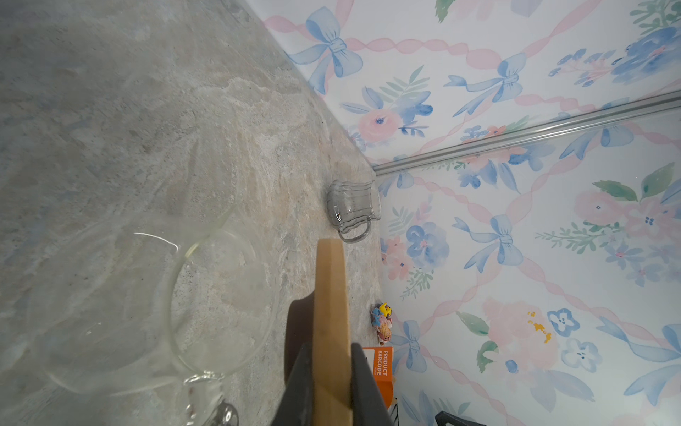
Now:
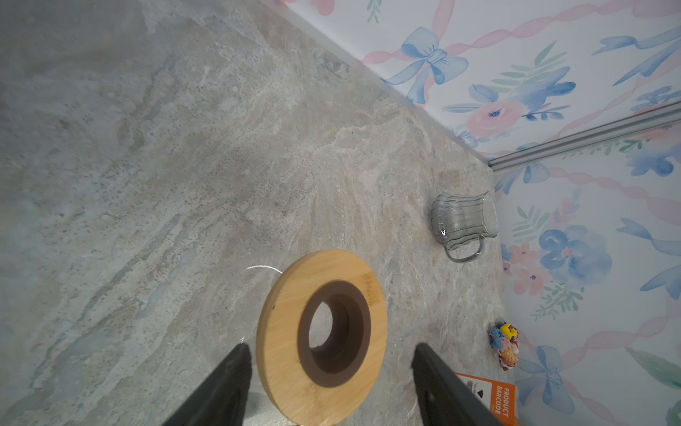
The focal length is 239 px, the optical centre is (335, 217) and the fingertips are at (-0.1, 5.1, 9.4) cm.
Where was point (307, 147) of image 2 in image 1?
[189, 79]
